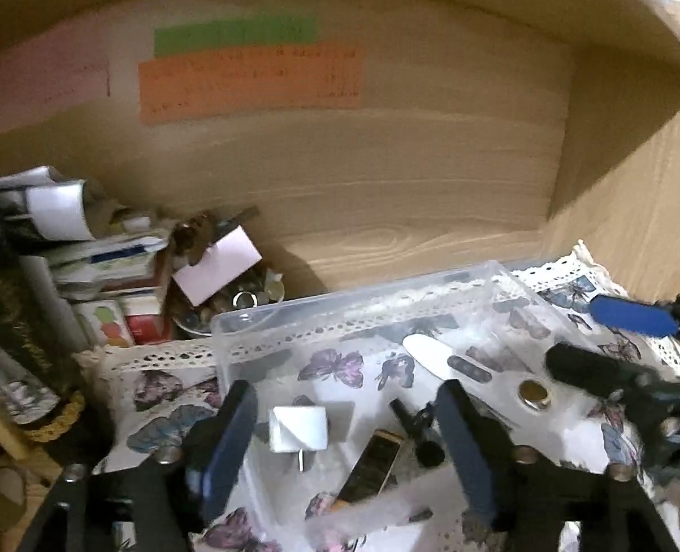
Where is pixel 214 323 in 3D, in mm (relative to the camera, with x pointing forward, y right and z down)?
(228, -87, 32)

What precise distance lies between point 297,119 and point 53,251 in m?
0.242

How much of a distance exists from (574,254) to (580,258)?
0.043 feet

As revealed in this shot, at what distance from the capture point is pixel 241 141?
0.295m

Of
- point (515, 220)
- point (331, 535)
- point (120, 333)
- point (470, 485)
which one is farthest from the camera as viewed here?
point (515, 220)

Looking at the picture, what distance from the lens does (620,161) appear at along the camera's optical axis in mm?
318

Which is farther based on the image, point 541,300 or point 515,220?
point 515,220

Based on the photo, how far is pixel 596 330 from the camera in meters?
0.328

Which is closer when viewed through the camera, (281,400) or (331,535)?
(331,535)

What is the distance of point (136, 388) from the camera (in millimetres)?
242

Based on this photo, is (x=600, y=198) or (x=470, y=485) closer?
(x=470, y=485)

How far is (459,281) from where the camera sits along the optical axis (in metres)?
0.296

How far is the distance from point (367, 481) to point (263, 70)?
33.7 centimetres

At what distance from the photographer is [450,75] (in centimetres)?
31.4

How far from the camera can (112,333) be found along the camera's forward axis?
22.6cm

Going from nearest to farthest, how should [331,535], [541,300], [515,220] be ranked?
[331,535] < [541,300] < [515,220]

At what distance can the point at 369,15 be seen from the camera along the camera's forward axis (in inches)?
10.20

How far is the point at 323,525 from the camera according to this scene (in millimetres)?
135

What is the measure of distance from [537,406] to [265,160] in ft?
1.092

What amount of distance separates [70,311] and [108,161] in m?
0.150

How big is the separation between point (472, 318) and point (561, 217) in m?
0.258

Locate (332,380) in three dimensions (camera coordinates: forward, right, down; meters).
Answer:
(0.279, -0.006, 0.087)

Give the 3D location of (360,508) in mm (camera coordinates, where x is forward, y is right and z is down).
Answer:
(142, 10, 113)
